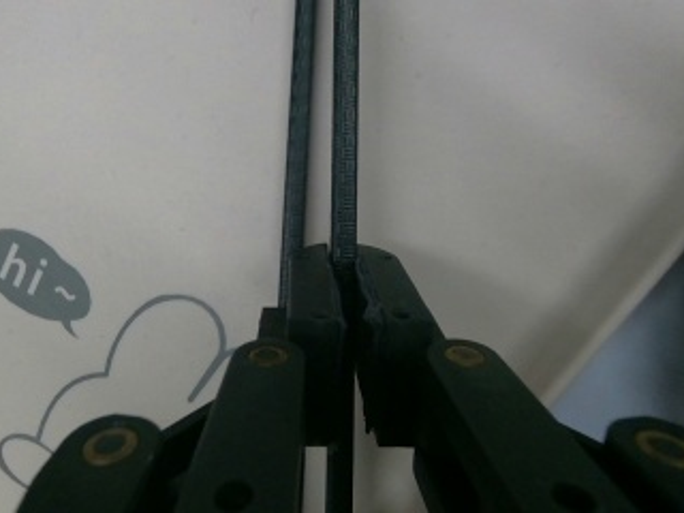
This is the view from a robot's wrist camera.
Prompt: How far is the spot at pixel column 471, row 43 from where the picture was taken? Roughly is fine.
Response: I'd estimate 0.11m.

Prompt: How far apart, point to point, are the spot at pixel column 26, row 92 and the spot at pixel column 349, row 253? Roughly is fine.
Response: Roughly 0.09m.

Prompt: Please verify whether the lens is less than 0.24m from the spot at pixel column 26, row 92.
Response: Yes

Prompt: Is the spot at pixel column 52, row 351 at less than 0.07m from the camera?
Response: No

Prompt: Of the two, the spot at pixel column 411, row 223 and the spot at pixel column 349, row 253, which one is farther back?
Response: It's the spot at pixel column 411, row 223.

